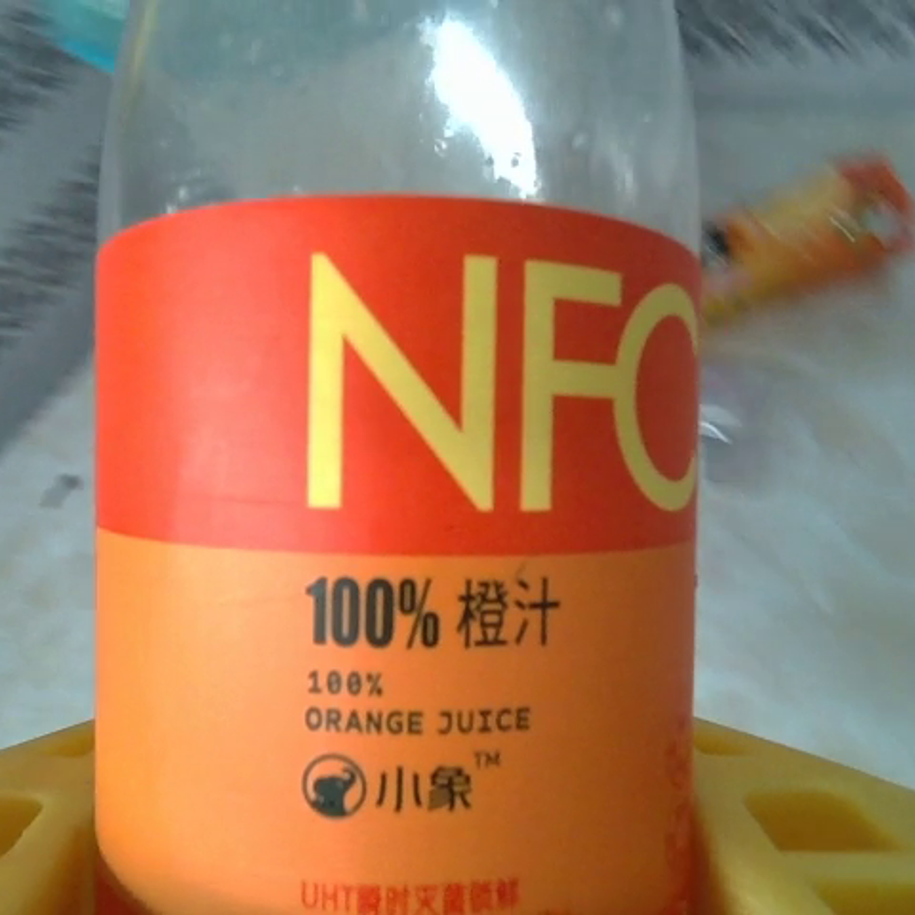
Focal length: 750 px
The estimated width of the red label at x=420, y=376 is 23 millimeters.
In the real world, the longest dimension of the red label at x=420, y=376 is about 50 millimeters.
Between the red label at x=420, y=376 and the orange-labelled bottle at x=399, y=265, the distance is 7 millimeters.
